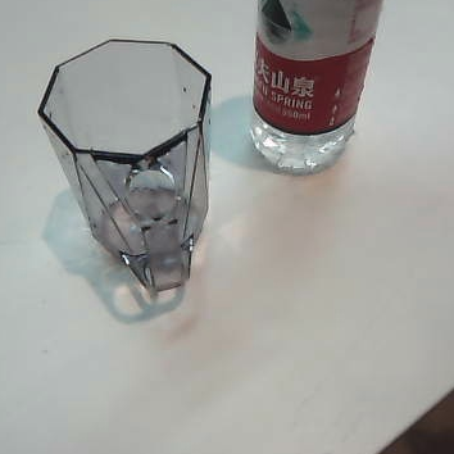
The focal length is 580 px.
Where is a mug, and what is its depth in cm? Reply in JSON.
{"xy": [130, 157], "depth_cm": 24.5}
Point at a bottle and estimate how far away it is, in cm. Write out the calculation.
Pixel: (312, 58)
Edges: (256, 58), (369, 63)
Size in pixels = sqrt((369 - 256)^2 + (63 - 58)^2) = 113 px
True size: about 5.9 cm
Depth = focal length * true size / size in pixels = 580 * 5.9 / 113 = 30.3 cm
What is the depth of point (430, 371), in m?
0.291
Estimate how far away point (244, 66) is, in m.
0.424
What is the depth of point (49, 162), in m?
0.386
